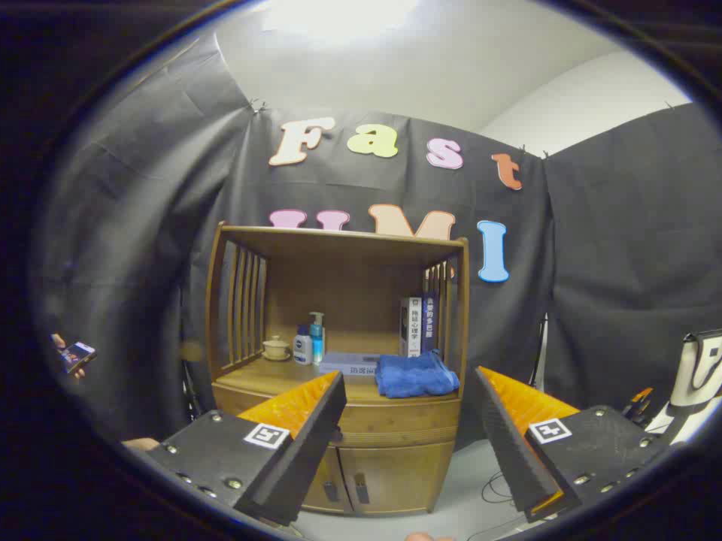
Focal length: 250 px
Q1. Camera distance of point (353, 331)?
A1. 80.6 cm

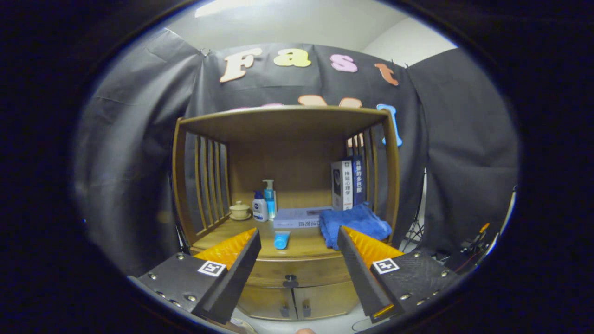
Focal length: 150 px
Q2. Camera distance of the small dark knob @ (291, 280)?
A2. 28.3 cm

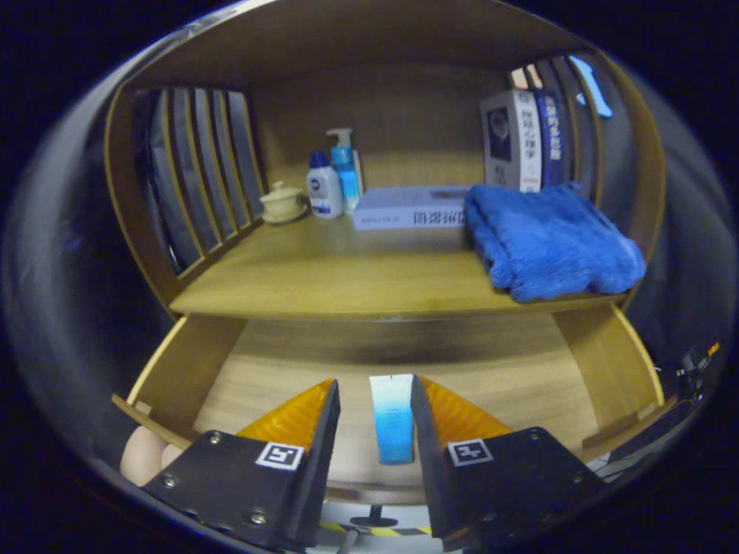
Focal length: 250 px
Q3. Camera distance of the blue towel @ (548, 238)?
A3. 16.6 cm

